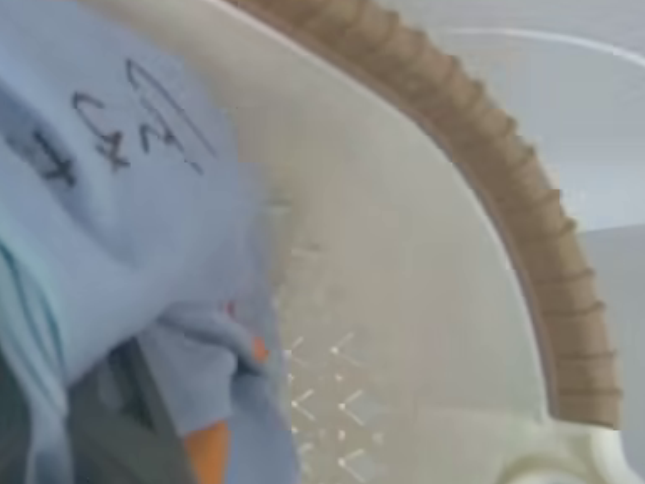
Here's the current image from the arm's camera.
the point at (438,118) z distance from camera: 14.9 centimetres
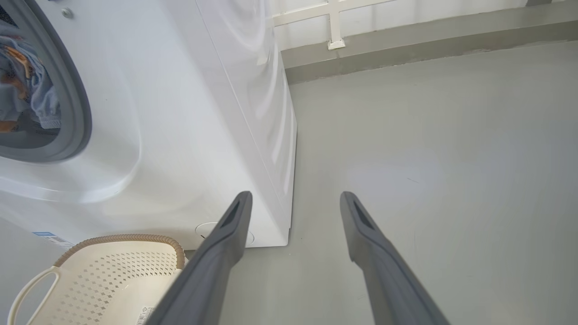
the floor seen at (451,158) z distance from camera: 51.2 centimetres
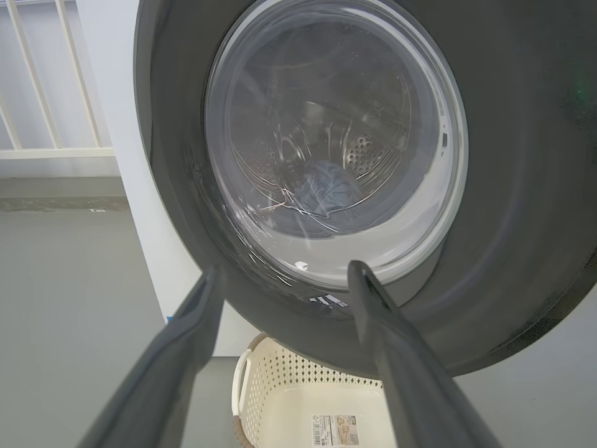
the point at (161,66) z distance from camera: 33.5 centimetres
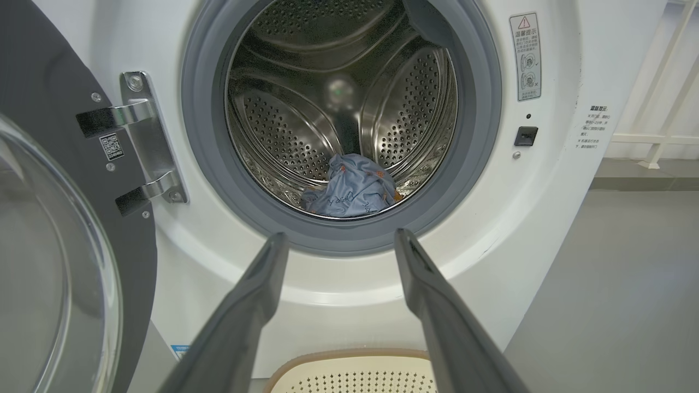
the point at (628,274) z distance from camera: 70.5 centimetres
